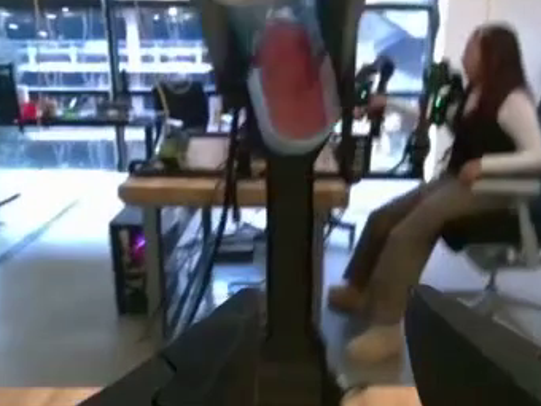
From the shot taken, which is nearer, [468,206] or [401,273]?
[468,206]

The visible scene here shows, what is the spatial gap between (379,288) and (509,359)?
2.319 metres

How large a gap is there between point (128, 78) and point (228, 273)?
7.828ft

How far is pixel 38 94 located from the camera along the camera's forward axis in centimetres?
413.2

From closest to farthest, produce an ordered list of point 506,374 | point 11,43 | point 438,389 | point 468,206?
point 506,374, point 438,389, point 468,206, point 11,43

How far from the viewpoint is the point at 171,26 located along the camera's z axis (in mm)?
4254

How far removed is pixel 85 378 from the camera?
206.0cm

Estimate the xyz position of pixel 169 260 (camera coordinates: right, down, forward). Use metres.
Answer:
(-0.418, 0.239, 2.147)

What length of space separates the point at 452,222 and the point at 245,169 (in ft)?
3.008

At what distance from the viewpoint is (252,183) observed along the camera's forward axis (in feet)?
5.673

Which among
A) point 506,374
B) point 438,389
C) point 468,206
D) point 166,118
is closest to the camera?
point 506,374

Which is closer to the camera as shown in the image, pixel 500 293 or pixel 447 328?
pixel 447 328

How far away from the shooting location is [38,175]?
4.638m

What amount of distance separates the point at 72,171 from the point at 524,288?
3.730m

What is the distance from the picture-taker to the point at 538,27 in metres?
3.996

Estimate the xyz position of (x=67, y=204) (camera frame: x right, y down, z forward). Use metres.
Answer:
(-1.714, 0.015, 4.399)

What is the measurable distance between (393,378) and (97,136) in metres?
3.435

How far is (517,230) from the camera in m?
2.110

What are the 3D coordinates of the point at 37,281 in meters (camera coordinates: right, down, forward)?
(-1.323, 0.444, 2.938)

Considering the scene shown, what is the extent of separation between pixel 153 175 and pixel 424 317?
71.50 inches

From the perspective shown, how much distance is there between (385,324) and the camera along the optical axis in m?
2.342

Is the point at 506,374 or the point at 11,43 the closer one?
the point at 506,374

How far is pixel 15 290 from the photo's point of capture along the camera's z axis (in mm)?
2826
